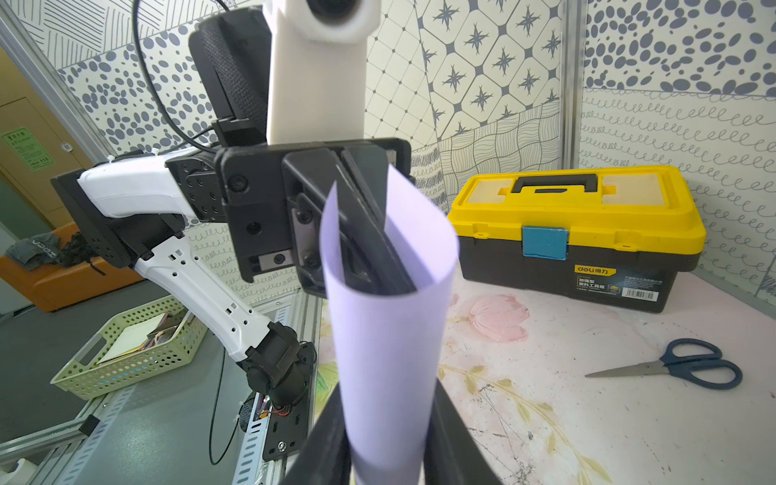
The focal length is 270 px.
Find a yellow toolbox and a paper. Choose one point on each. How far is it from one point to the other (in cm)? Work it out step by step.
Yellow toolbox: pixel (594, 235), depth: about 40.7 cm
Paper: pixel (133, 337), depth: about 74.3 cm
Gap across the image: about 103.6 cm
Depth gap = 74.3 - 40.7 = 33.6 cm
Total distance = sqrt(gap across the image^2 + depth gap^2) = sqrt(103.6^2 + 33.6^2) = 108.9 cm
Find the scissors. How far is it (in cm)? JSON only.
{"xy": [672, 364], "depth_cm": 37.4}
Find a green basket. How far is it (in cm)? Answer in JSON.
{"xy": [90, 379], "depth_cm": 63.6}
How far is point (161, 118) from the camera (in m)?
0.56
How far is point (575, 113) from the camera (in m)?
0.66
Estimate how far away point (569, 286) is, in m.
0.49
